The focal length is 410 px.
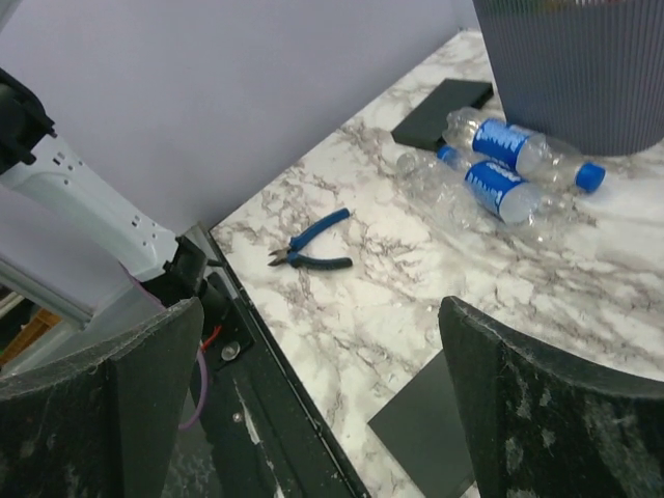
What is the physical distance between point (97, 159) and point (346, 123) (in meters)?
0.479

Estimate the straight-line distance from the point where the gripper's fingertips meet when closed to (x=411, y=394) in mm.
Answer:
294

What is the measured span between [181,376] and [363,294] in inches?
16.83

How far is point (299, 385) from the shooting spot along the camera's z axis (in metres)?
0.500

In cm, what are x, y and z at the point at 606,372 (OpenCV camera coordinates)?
(5.2, 2.3, 7.7)

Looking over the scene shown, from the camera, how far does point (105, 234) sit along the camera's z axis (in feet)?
1.561

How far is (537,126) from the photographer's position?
1.772 ft

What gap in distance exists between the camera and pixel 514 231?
495 millimetres

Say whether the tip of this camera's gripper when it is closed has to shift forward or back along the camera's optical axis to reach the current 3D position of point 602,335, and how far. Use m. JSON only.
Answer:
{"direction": "forward", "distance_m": 0.235}

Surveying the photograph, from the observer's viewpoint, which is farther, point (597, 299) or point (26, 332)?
point (26, 332)

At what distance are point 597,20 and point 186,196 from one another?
2.345 ft

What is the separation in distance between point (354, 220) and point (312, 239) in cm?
7.5

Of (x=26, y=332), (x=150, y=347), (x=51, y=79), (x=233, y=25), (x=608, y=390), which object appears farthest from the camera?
(x=26, y=332)

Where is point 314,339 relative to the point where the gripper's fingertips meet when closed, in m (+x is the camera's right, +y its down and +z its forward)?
(-0.021, 0.095, 0.384)

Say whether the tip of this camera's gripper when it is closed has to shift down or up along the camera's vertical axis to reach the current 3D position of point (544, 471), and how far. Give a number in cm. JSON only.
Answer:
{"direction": "down", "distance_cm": 2.1}

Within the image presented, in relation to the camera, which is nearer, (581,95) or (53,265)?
(581,95)

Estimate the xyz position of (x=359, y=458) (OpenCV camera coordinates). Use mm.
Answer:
(25, 210, 412)

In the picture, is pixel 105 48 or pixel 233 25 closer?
pixel 105 48

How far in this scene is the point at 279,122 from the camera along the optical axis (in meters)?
0.844

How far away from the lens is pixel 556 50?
437mm

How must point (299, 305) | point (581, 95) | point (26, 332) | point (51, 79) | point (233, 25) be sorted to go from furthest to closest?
point (26, 332) > point (233, 25) > point (51, 79) > point (299, 305) > point (581, 95)

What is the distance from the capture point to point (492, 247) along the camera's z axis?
1.646 ft

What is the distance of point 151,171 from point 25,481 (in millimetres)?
786

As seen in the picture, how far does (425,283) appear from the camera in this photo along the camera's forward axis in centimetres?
51.2

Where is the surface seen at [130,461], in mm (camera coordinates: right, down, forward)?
(-49, 50, 96)

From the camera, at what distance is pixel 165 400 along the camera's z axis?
115 millimetres
